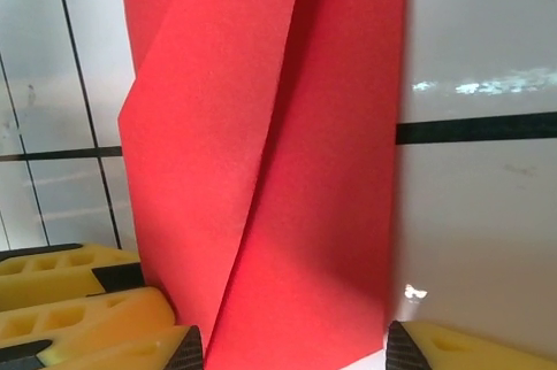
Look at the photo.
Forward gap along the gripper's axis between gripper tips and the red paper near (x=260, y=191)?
Moving straight along its axis, the tool tip reaches the level of the red paper near (x=260, y=191) after 1.3 inches.
